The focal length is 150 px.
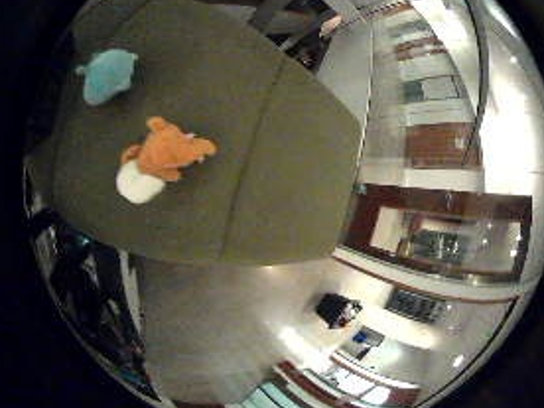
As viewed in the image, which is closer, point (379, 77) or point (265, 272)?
point (265, 272)

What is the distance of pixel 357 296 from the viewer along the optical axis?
220.5cm

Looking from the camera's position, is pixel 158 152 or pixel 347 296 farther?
pixel 347 296

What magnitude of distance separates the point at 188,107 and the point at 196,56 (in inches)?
6.02

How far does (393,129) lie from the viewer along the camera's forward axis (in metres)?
1.371

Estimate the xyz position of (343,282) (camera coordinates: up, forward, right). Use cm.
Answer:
(-110.2, 175.3, 92.2)

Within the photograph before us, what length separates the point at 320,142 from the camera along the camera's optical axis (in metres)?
0.508

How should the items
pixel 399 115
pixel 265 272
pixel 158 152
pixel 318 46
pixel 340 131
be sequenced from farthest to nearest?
pixel 318 46, pixel 399 115, pixel 265 272, pixel 340 131, pixel 158 152

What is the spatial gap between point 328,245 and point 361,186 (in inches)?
48.31

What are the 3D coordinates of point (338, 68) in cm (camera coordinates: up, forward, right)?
(300.8, 218.1, 143.3)

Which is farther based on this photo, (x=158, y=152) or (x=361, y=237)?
(x=361, y=237)

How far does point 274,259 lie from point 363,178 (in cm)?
173.0

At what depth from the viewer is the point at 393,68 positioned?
1.313m

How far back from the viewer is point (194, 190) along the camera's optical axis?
33.4 centimetres

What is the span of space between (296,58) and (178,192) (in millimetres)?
5046

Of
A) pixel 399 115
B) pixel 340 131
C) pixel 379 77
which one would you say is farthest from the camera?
pixel 379 77

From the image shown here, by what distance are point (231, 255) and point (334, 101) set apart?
28.27 inches

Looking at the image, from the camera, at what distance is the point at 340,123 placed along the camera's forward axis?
21.80 inches

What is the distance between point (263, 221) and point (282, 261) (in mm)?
184

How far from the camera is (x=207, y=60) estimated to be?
0.832ft

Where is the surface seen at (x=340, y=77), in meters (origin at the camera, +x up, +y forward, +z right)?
(2.547, 2.095, 1.358)

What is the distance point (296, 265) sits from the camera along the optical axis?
120.1 centimetres

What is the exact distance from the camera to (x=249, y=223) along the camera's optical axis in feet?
1.398
